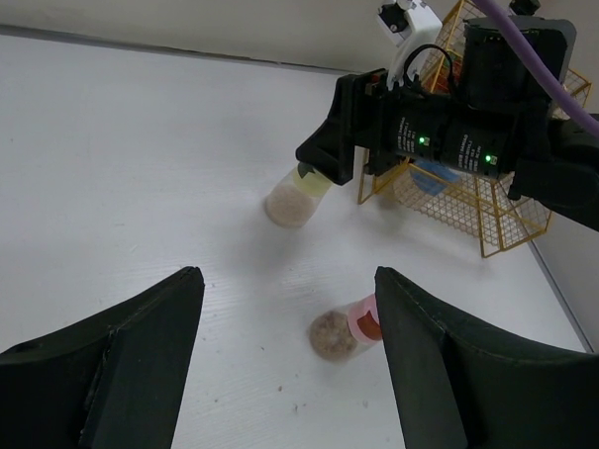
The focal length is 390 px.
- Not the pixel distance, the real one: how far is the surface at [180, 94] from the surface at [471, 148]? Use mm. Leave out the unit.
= 406
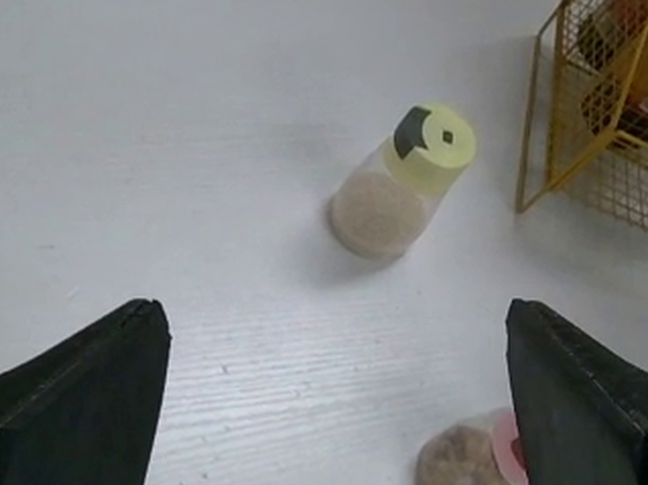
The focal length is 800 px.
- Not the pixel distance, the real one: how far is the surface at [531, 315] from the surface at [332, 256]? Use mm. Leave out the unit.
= 392
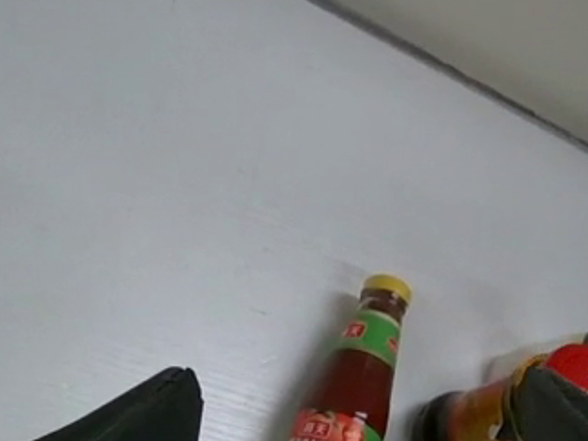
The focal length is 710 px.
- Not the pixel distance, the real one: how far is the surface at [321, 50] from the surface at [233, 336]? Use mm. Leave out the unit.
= 251
